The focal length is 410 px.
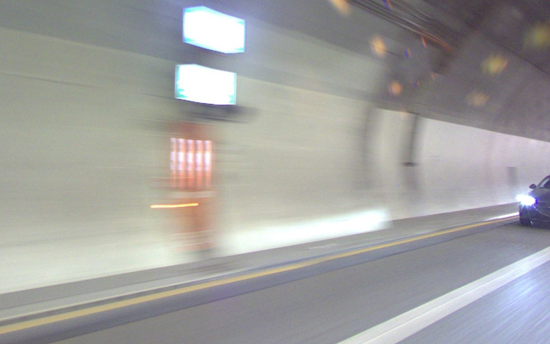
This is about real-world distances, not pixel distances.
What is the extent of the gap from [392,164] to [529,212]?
384 cm

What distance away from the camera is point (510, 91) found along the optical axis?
54.6 ft

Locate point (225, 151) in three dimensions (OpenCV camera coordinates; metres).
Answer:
(-0.86, -0.35, 6.99)

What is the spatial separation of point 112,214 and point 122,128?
1.19 metres

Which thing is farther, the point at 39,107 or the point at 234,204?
the point at 234,204

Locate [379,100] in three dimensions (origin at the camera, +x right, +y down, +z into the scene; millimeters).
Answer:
(2525, -1663, 10189)

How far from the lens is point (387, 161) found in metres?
11.9

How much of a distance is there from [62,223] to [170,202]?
1.62 metres

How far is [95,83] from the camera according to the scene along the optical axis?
5307 mm

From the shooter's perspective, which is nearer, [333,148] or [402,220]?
[333,148]

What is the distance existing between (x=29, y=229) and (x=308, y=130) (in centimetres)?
556

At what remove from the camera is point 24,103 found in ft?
15.5

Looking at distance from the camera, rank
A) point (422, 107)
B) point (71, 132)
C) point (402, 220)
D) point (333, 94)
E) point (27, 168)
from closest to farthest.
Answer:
point (27, 168) < point (71, 132) < point (333, 94) < point (402, 220) < point (422, 107)

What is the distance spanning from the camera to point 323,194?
880 centimetres

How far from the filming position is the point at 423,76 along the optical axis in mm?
12099

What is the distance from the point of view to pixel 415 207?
41.4 feet

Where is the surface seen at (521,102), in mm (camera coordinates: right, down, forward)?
(10286, -2791, 18203)

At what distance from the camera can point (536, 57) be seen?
52.0 ft

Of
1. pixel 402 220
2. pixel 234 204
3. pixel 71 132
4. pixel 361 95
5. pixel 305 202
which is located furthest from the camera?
pixel 402 220

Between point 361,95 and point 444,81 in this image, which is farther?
point 444,81

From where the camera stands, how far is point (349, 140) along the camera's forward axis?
379 inches

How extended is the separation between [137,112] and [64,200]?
158 centimetres

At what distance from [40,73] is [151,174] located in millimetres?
1989
